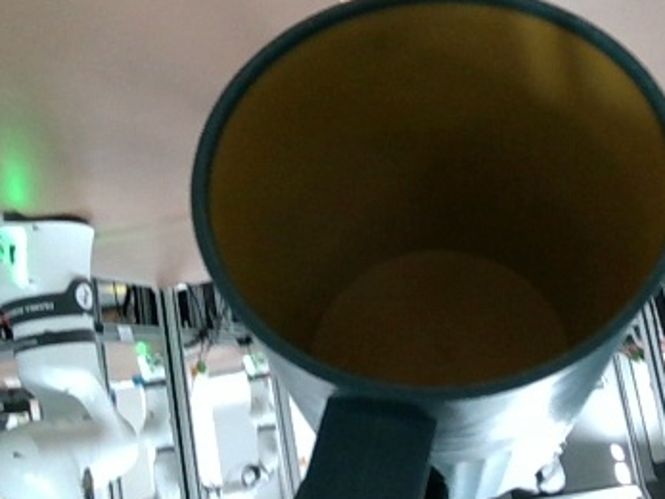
Query: Tell me if pixel (x=558, y=240) is nearer to the camera than 30 centimetres. Yes or no?
Result: yes
Query: More than 10 centimetres between the camera and pixel (x=449, y=96)? Yes or no?
Result: yes
Query: Can you tell how far pixel (x=259, y=290) is from the camera? Roughly is fine. Use a full sentence.
Result: The distance from the camera to pixel (x=259, y=290) is 16 centimetres.
Query: Would you say pixel (x=470, y=12) or pixel (x=8, y=465) is farther from the camera? Use a full sentence.
Result: Of the pair pixel (x=470, y=12) and pixel (x=8, y=465), the one farther out is pixel (x=8, y=465).
Query: Estimate the camera's range to pixel (x=87, y=428). Roughly is fine. Use a full sentence.
Result: Pixel (x=87, y=428) appears at a camera distance of 110 centimetres.
Query: Range to pixel (x=403, y=469)? Roughly is fine. Use a full sentence.
Result: Measured from the camera, pixel (x=403, y=469) is 11 centimetres away.
